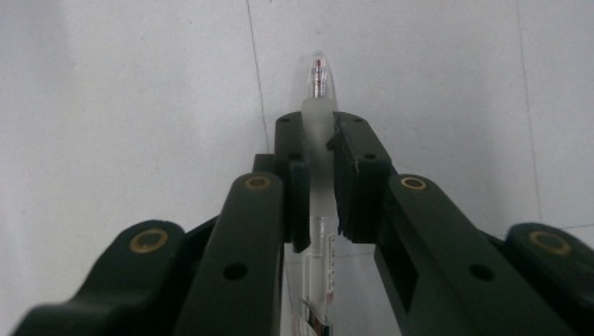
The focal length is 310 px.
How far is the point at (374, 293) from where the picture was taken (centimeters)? Approx. 11.1 cm
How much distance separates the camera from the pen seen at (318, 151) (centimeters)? Approx. 9.8 cm
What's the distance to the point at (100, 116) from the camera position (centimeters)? Approx. 11.1 cm
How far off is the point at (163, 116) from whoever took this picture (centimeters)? Approx. 11.0 cm
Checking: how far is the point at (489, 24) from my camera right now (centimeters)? Approx. 10.4 cm
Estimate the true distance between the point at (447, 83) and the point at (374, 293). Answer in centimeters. Approx. 7.9 cm
